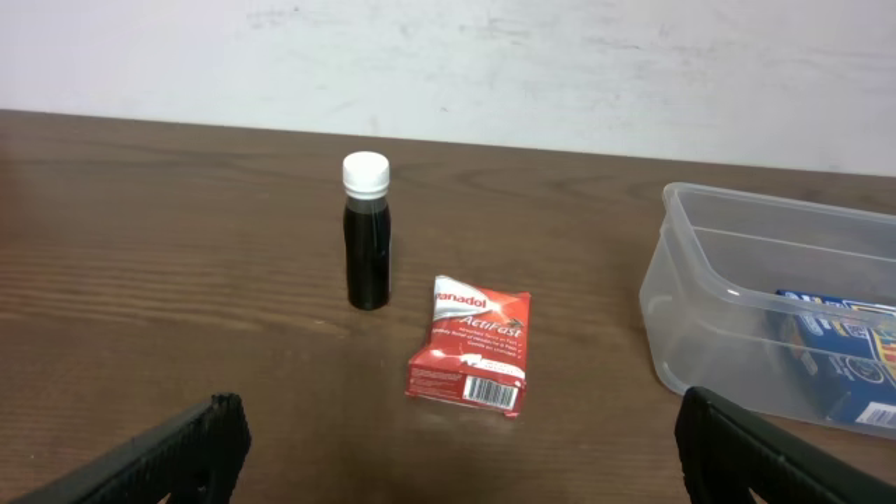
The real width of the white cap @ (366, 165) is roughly 2.8 centimetres.
